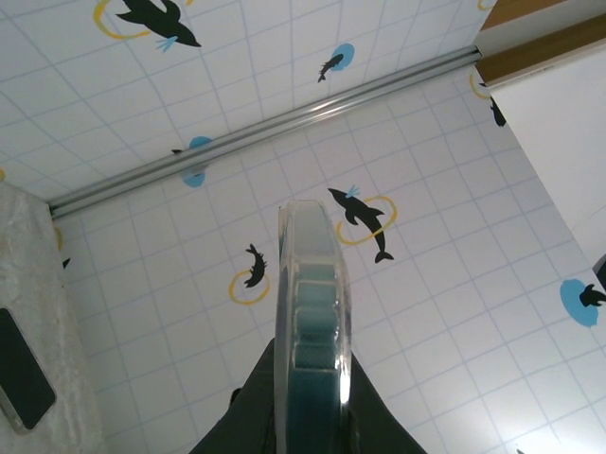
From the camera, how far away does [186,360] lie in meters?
0.687

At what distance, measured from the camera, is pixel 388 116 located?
0.807 metres

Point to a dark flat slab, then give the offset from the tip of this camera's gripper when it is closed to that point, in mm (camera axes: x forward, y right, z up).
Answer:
[19, 369], offset (362, -354, -142)

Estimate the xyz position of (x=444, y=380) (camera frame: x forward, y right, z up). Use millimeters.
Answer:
(682, 264, -281)

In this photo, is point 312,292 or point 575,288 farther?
point 575,288

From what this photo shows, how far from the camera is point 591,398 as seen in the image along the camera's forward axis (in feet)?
2.219

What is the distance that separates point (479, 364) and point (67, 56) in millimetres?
815

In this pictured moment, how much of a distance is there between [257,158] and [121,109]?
0.921 feet

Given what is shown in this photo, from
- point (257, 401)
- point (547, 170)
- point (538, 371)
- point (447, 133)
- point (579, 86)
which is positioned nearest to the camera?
point (257, 401)

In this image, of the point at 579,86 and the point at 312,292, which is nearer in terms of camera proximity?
the point at 312,292

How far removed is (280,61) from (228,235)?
340 mm

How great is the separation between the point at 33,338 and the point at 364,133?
2.247 feet

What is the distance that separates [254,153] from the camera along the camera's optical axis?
78.5 cm

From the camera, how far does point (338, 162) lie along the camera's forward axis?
0.782 m

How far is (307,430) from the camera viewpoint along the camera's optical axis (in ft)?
0.205

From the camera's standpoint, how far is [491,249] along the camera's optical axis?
741mm

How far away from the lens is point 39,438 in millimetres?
463

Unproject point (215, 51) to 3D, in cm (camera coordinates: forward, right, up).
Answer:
(54.8, -12.9, 26.3)

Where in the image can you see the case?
(313, 284)
